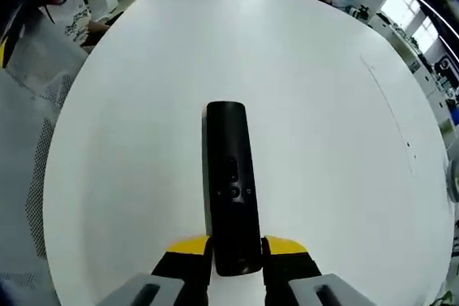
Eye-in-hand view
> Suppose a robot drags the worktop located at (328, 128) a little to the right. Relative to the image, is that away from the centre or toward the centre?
away from the centre
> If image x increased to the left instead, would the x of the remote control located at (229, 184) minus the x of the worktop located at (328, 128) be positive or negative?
positive
